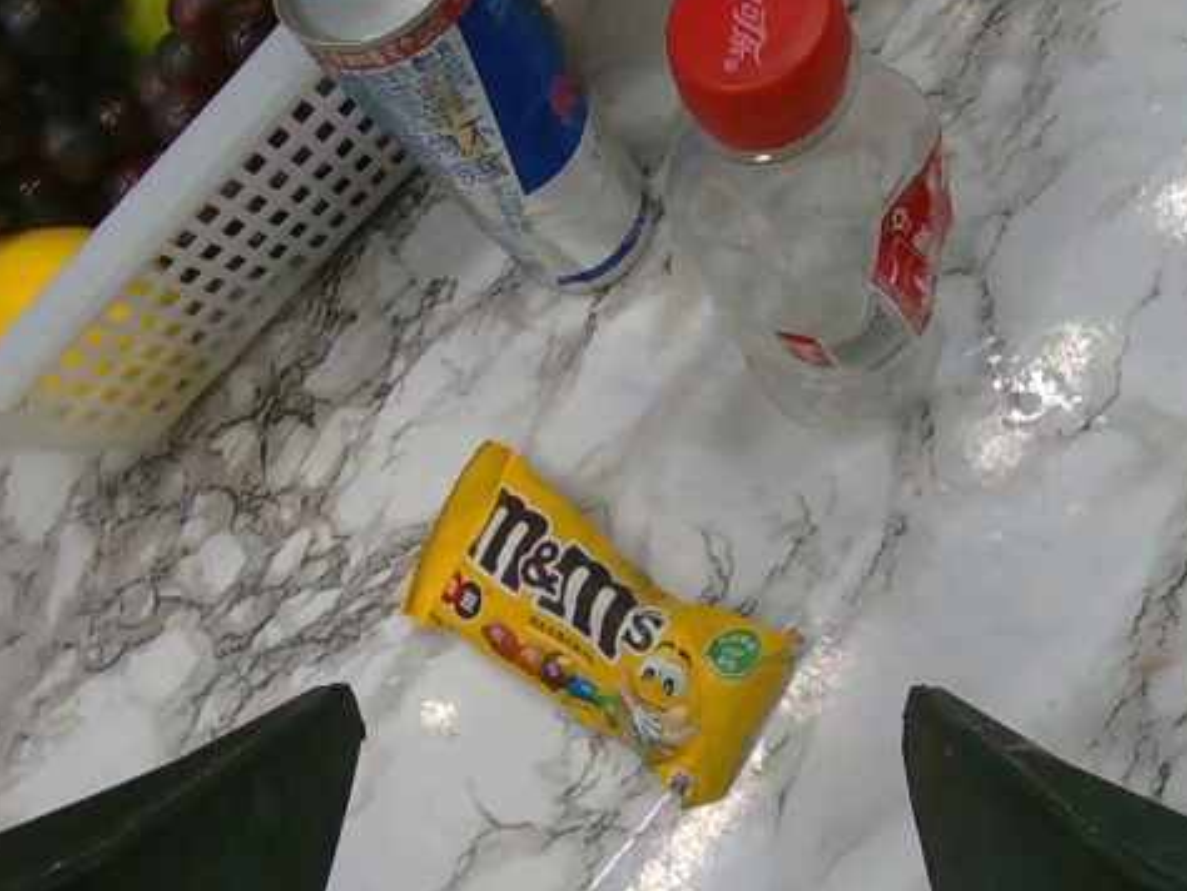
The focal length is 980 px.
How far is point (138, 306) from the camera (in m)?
0.299
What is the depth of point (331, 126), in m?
0.300
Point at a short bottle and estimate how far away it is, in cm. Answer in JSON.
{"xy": [807, 193], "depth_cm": 18.3}
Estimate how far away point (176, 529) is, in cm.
37.5
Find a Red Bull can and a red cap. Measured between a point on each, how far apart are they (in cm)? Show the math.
Red Bull can: pixel (452, 61), depth: about 22.1 cm
Red cap: pixel (757, 43), depth: about 15.6 cm
Gap in the image plane: about 7.1 cm
Depth gap = 22.1 - 15.6 = 6.5 cm
Straight-line distance = sqrt(gap in the image plane^2 + depth gap^2) = sqrt(7.1^2 + 6.5^2) = 9.6 cm
